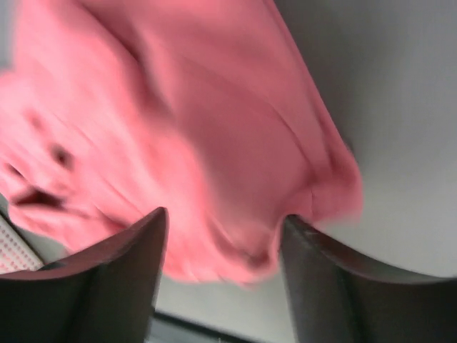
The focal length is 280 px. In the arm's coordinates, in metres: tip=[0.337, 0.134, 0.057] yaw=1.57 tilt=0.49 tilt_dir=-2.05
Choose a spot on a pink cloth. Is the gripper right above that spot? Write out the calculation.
Pink cloth: at (183, 106)
Going straight down, the gripper lands at: (225, 205)
Offset right in the image ≈ -0.025 m
Offset up in the image ≈ 0.050 m
Image right, in the arm's axes = (cos(yaw), sin(yaw)) = (cos(1.57), sin(1.57)) = (0.001, 1.000)
Image up, in the arm's axes = (-sin(yaw), cos(yaw)) = (-1.000, 0.001)
Move = offset right · image right + offset up · image up = -0.025 · (0.001, 1.000) + 0.050 · (-1.000, 0.001) = (-0.050, -0.025) m
Goal = tip + move = (0.337, 0.134) + (-0.050, -0.025) = (0.287, 0.109) m
Distance to move = √((-0.050)² + (-0.025)²) = 0.056 m
Lined up (within 0.02 m)? 0.056 ≥ 0.02, so no
